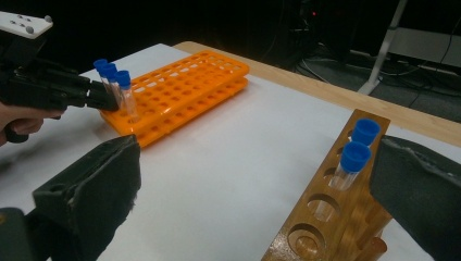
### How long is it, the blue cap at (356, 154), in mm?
Physically, the blue cap at (356, 154) is about 21 mm in length.

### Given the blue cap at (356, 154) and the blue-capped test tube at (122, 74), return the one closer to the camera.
Of the blue cap at (356, 154) and the blue-capped test tube at (122, 74), the lower depth value goes to the blue cap.

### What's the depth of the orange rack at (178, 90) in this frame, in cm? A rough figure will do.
The depth of the orange rack at (178, 90) is 37 cm.

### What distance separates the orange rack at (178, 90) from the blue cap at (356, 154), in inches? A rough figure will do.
The distance of the orange rack at (178, 90) from the blue cap at (356, 154) is about 11 in.

